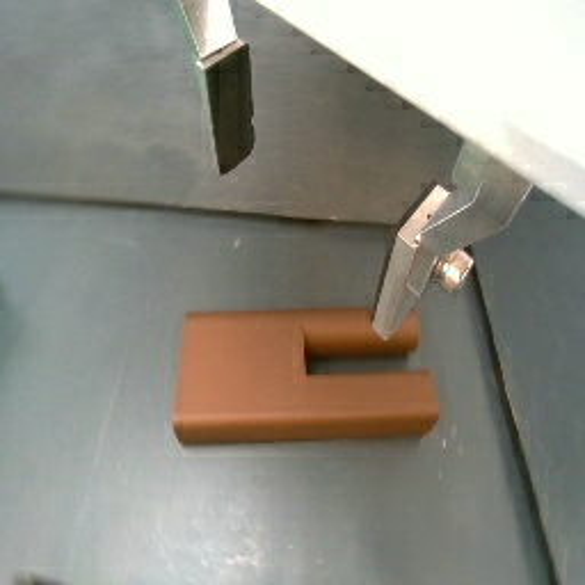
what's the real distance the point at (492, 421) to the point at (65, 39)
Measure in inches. Approximately 14.7 inches.
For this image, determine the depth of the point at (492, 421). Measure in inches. The point at (492, 421) sits about 8.7 inches away.
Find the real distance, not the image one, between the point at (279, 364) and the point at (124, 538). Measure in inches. Around 4.3 inches, point to point.
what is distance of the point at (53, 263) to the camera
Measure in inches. Roughly 10.9 inches from the viewpoint.
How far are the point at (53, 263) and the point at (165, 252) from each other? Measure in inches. It comes to 3.4 inches.
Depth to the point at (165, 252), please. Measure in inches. The depth is 11.1 inches.
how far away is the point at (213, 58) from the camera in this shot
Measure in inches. It's about 5.3 inches away.
